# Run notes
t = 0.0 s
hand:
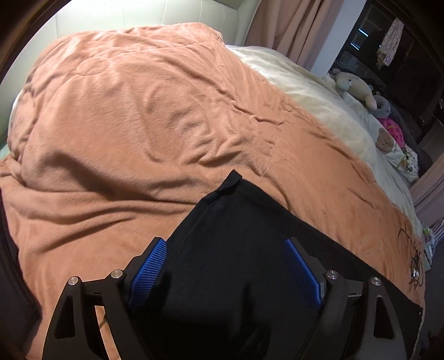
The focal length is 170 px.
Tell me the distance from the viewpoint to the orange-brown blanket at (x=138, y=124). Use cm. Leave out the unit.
18.7
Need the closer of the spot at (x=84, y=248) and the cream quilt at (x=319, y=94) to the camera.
spot at (x=84, y=248)
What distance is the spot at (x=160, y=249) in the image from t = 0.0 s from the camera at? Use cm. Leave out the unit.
10.3
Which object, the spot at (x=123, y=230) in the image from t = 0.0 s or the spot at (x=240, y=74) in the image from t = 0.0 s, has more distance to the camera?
spot at (x=240, y=74) in the image from t = 0.0 s
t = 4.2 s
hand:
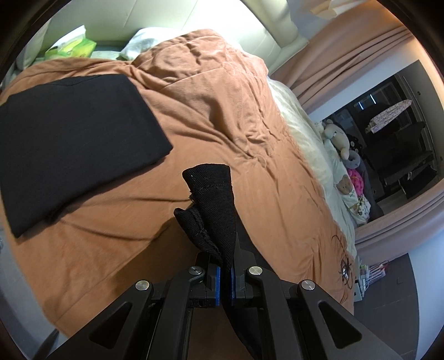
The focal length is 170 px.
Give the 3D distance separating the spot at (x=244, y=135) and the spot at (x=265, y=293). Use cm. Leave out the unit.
49.4
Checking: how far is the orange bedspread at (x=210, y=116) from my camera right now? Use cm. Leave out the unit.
40.9
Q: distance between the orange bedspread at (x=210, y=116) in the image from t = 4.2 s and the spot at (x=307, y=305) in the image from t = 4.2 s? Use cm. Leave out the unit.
43.3
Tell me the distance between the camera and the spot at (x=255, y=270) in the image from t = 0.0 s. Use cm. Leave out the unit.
18.6
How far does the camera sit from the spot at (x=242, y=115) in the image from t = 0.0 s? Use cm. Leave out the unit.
35.0
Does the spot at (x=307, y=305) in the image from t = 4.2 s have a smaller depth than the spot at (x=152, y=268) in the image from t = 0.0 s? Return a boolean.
True
